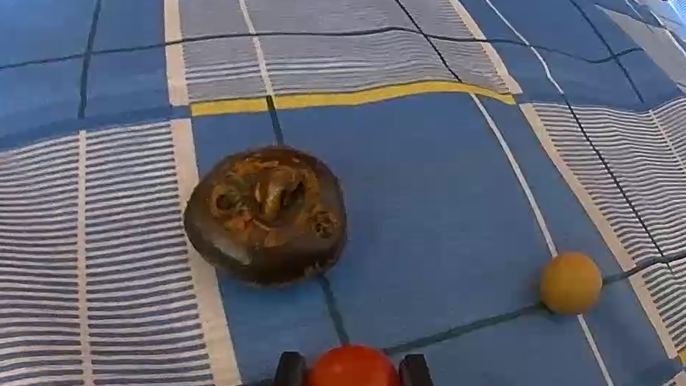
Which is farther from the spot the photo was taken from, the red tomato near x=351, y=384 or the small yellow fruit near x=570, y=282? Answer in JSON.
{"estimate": "small yellow fruit"}
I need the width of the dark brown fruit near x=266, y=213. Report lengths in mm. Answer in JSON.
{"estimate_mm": 48}
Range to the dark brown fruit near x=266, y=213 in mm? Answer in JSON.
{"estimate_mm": 125}
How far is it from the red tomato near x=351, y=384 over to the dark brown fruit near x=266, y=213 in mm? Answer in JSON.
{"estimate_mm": 53}
